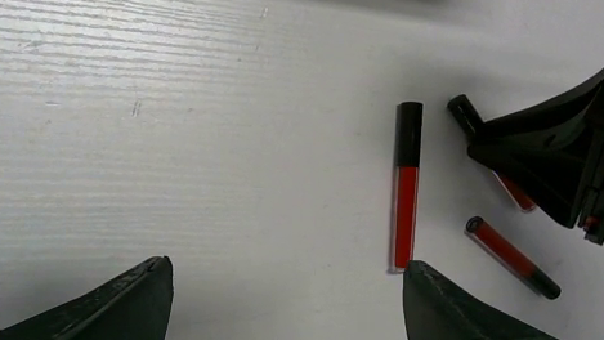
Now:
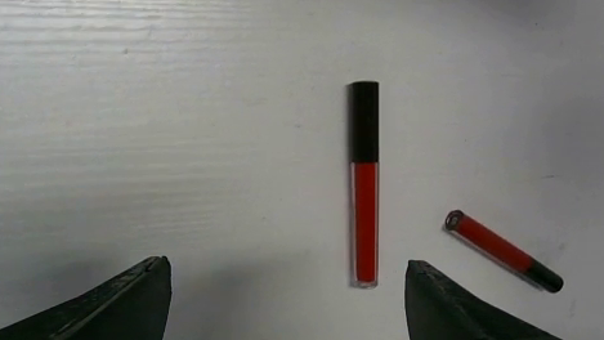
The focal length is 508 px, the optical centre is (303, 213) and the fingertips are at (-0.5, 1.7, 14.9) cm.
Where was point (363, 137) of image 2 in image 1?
[409, 145]
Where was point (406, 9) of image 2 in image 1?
[447, 50]
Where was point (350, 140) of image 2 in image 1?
[397, 148]
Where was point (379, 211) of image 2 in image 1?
[416, 209]
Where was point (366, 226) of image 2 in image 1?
[406, 219]
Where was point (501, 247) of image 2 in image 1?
[510, 253]
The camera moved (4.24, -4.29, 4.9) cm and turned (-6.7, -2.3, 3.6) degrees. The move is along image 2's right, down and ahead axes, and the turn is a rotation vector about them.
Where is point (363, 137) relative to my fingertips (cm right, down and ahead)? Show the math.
In image 1: (409, 145)
Lens distortion: small
Corrected for the turn = (409, 145) rotated by (6.7, 2.3, -3.6) degrees = (427, 75)
Disparity in x = 427 - 363 = 64 px
Pixels from centre = 427 - 303 = 124 px
Depth = (focal length * move right - pixels from centre * move ahead) / disparity = (508 * 4.24 - 124 * 4.9) / 64 = (2153.92 - 607.6) / 64 = 1546.32 / 64 = 24.2 cm
Right of the camera = (x - centre x) * depth / focal length = (363 - 303) * 24.2 / 508 = 2.9 cm
Down from the camera = (y - centre y) * depth / focal length = (137 - 213) * 24.2 / 508 = -3.6 cm
From the fingertips = (right, down, depth) - fingertips = (2.9, -3.6, 24.2) - (-0.5, 1.7, 14.9) = (3.4, -5.3, 9.3) cm
Would the fingertips close on that exact spot? no
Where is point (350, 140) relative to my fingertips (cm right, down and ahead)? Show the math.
In image 1: (397, 148)
Lens distortion: small
Corrected for the turn = (397, 148) rotated by (6.7, 2.3, -3.6) degrees = (414, 79)
Disparity in x = 414 - 350 = 64 px
Pixels from centre = 414 - 303 = 111 px
Depth = (focal length * move right - pixels from centre * move ahead) / disparity = (508 * 4.24 - 111 * 4.9) / 64 = (2153.92 - 543.9) / 64 = 1610.02 / 64 = 25.2 cm
Right of the camera = (x - centre x) * depth / focal length = (350 - 303) * 25.2 / 508 = 2.3 cm
Down from the camera = (y - centre y) * depth / focal length = (140 - 213) * 25.2 / 508 = -3.6 cm
From the fingertips = (right, down, depth) - fingertips = (2.3, -3.6, 25.2) - (-0.5, 1.7, 14.9) = (2.8, -5.3, 10.3) cm
Would the fingertips close on that exact spot? no
